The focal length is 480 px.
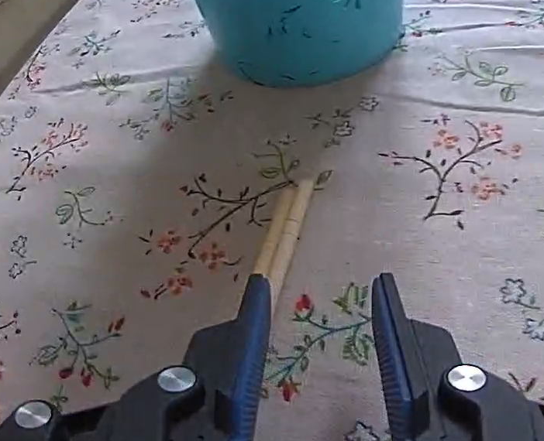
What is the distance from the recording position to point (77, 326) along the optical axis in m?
0.168

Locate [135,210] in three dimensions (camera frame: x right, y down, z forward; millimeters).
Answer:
(-58, -3, 197)

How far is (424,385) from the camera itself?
79 millimetres

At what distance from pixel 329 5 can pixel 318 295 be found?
0.118m

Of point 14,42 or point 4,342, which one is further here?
point 14,42

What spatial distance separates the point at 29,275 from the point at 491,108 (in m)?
0.212

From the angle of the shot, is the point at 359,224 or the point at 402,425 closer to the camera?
the point at 402,425

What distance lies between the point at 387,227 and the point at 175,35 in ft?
0.623

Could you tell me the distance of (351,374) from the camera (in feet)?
0.448

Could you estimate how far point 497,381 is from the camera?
7.6 cm

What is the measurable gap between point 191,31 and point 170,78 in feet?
0.152

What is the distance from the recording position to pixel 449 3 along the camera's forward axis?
236 millimetres

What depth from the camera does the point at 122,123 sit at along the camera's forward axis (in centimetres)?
23.5

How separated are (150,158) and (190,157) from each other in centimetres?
2.1

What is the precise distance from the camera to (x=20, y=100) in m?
0.276

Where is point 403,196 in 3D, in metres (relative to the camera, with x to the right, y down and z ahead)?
(0.048, -0.008, 0.170)

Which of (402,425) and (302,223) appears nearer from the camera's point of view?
(402,425)

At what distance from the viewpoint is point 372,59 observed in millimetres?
215

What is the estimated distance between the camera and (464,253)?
15.0 centimetres

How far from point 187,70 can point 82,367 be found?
0.165 metres

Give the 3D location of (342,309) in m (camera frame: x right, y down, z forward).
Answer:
(0.022, 0.029, 0.150)

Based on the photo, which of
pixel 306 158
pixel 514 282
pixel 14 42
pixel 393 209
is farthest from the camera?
pixel 14 42

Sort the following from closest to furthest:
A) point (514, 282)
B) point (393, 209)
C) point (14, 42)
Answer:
point (514, 282) < point (393, 209) < point (14, 42)
